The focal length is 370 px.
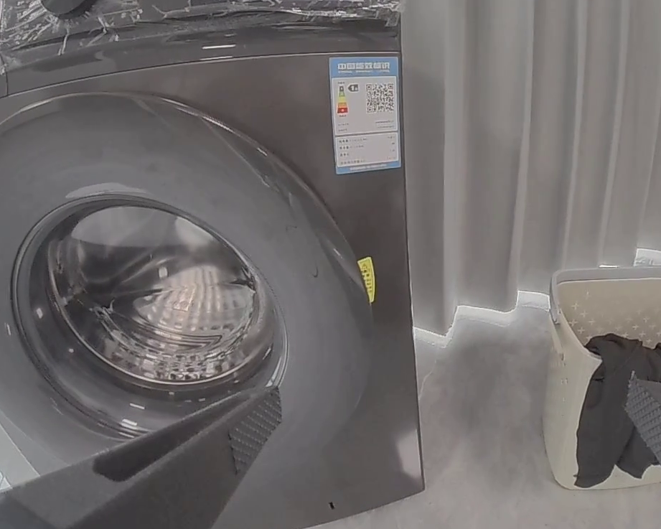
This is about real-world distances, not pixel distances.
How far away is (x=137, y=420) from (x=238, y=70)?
43.0 centimetres

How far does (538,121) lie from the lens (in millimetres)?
846

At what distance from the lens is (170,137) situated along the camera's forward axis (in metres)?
0.30

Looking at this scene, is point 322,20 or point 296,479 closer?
point 322,20

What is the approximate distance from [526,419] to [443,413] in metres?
0.19

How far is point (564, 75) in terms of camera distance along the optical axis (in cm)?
76.4

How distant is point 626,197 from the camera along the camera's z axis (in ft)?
3.27

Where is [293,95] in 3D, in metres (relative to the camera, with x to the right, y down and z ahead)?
(-0.039, -0.149, 0.322)

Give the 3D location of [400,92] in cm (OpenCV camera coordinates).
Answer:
(6.1, -16.6, 33.3)

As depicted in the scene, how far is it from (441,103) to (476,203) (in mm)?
322

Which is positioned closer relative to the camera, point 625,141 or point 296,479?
point 296,479

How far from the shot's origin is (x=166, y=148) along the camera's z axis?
304 mm

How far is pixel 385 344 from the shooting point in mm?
459

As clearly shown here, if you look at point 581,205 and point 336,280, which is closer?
point 336,280

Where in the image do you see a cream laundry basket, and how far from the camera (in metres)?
(632, 298), 0.568 metres

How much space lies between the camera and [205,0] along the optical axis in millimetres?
272

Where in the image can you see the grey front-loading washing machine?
[176,227]

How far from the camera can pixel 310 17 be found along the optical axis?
11.34 inches

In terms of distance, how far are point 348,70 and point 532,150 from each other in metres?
0.79
